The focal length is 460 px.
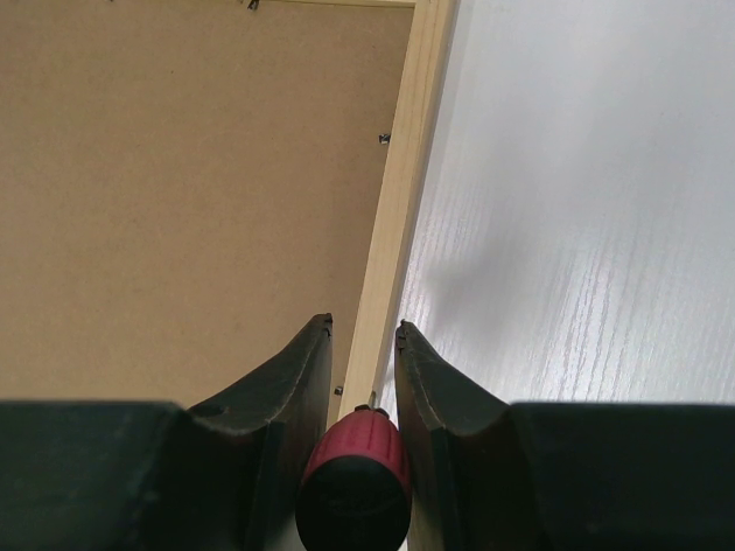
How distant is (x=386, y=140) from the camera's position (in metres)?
0.222

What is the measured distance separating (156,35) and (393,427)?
263 millimetres

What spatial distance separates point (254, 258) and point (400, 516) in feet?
0.630

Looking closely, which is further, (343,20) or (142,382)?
(142,382)

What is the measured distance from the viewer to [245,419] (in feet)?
0.228

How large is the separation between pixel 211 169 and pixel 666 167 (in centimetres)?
22.4

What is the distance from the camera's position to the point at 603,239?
7.92 inches

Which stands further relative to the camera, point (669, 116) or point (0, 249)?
point (0, 249)

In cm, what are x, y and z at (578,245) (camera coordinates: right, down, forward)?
(9.5, -1.3, 20.5)

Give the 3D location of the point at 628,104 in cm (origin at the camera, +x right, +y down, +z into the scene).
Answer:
(11.2, -7.3, 19.3)

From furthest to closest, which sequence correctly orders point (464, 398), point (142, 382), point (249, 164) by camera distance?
point (142, 382) → point (249, 164) → point (464, 398)

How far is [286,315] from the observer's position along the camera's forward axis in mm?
250

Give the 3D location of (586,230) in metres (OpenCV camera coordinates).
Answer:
(0.098, -0.020, 0.203)

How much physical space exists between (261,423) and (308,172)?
187mm

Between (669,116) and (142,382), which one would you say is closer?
(669,116)

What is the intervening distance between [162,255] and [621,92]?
0.253 m

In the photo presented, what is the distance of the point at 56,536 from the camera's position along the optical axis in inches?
1.11

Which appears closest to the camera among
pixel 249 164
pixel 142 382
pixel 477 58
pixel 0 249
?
pixel 477 58

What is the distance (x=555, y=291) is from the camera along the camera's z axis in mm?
210

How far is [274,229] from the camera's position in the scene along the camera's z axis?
24.7cm

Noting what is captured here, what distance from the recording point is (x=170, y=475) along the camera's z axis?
39mm

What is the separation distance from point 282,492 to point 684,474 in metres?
0.055

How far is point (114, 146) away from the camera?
0.902ft
